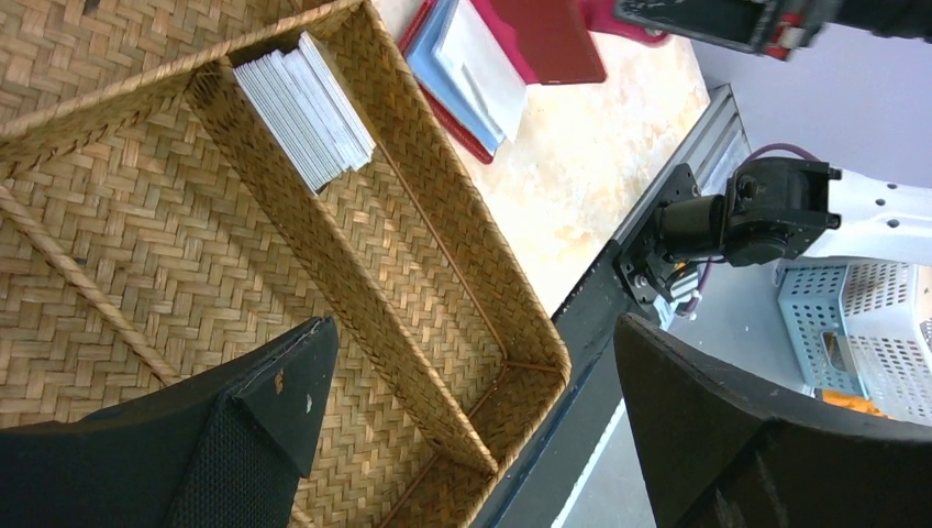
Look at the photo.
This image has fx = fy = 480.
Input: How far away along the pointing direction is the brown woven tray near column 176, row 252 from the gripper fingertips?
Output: 6.5 centimeters.
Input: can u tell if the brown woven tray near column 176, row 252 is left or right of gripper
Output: Left.
